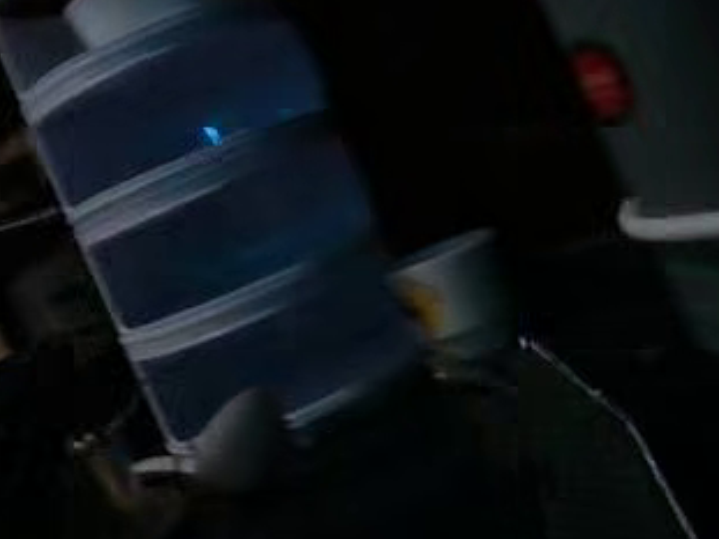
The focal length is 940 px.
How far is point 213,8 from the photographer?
686mm

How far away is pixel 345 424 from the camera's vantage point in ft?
2.222

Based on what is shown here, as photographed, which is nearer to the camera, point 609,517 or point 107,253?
point 609,517

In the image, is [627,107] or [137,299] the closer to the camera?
[627,107]

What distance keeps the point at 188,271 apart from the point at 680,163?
1.145 feet

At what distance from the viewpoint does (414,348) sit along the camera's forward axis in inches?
27.80

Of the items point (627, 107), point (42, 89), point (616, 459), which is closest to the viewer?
point (616, 459)

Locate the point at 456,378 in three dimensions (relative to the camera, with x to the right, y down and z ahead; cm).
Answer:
(6.8, 7.7, 69.5)

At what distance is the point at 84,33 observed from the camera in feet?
2.235

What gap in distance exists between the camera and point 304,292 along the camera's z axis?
0.682 m

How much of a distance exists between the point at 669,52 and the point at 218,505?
37.7cm

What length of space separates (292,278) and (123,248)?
0.424 ft

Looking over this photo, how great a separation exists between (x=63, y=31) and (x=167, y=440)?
1.055 ft

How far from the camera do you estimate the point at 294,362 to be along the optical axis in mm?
685

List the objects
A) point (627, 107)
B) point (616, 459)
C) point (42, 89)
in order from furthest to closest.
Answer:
point (42, 89) → point (627, 107) → point (616, 459)

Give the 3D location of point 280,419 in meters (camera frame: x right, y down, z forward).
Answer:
(-0.051, 0.095, 0.600)

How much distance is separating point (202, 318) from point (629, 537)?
61.6 centimetres

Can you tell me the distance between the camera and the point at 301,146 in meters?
0.700

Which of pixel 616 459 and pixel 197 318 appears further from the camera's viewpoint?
pixel 197 318

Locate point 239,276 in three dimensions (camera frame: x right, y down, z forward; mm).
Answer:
(-90, 4, 686)

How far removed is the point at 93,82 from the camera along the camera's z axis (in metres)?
0.660

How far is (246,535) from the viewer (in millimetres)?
543

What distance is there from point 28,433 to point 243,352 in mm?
606
